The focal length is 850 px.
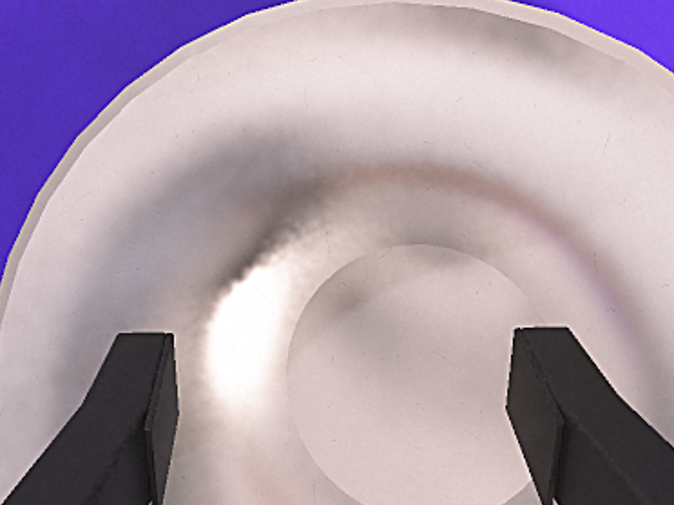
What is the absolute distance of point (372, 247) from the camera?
22.2 centimetres

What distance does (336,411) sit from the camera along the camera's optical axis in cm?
22.7

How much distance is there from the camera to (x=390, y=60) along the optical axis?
18.3 centimetres

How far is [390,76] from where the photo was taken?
7.41 inches

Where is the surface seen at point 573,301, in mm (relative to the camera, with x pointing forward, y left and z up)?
(208, -57, -12)

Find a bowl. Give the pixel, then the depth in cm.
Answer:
(395, 294), 22.1 cm

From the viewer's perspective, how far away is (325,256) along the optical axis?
0.736 feet

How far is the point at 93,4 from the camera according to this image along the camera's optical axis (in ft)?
0.797

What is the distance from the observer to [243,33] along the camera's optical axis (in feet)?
0.550

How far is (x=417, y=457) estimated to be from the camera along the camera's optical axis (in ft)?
0.730

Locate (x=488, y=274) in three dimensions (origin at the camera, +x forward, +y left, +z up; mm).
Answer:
(215, -38, -5)
